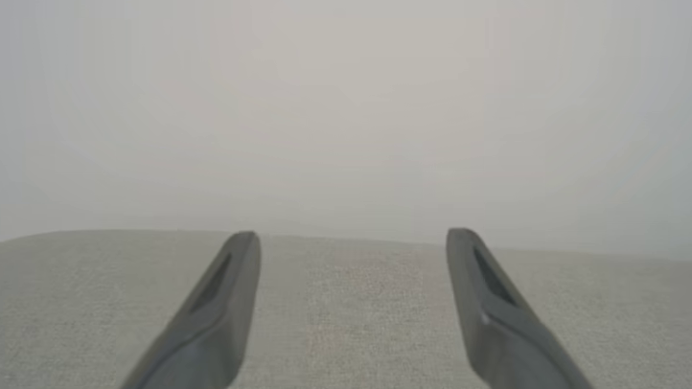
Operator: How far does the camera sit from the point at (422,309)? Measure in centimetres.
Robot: 37.1 centimetres
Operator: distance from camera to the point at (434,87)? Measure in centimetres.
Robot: 60.4 centimetres
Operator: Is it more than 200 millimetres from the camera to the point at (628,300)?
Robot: yes
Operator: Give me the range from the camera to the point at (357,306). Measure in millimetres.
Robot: 372 millimetres
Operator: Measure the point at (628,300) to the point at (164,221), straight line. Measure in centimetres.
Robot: 57.6 centimetres
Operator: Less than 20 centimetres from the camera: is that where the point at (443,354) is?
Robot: no
